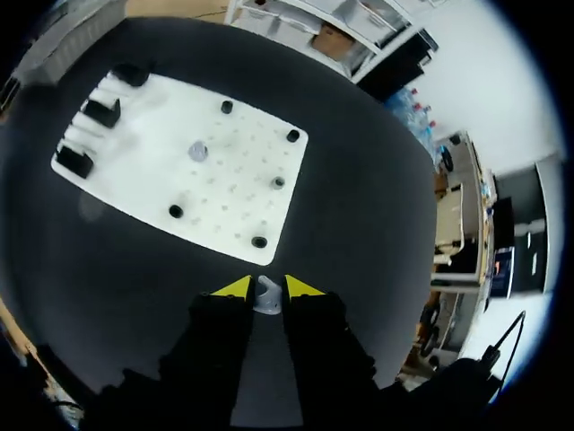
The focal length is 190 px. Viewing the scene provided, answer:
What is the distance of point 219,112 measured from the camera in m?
0.180

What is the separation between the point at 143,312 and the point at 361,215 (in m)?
0.280

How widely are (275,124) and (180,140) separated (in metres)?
0.105

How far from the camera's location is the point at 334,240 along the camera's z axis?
0.214m

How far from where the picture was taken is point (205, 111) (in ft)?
0.573

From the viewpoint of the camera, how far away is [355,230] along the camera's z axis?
0.745 feet

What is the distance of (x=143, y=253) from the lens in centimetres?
14.3

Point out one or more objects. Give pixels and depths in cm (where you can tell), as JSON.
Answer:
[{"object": "board", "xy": [143, 180], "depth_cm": 14.6}, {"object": "small lavender earbud", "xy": [265, 294]}]

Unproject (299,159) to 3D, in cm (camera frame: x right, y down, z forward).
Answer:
(2.6, -5.6, 20.5)

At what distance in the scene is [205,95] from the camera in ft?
0.579

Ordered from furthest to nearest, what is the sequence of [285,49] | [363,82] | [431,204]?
[363,82]
[431,204]
[285,49]

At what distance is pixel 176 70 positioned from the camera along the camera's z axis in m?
0.172

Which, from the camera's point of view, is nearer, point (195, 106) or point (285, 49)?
point (195, 106)

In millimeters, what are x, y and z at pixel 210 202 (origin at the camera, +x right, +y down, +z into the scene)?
(-60, -7, 167)

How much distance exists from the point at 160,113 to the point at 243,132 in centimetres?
9.6

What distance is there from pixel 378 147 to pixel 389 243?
156mm

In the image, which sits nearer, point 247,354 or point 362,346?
point 247,354

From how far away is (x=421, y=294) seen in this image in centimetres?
28.3
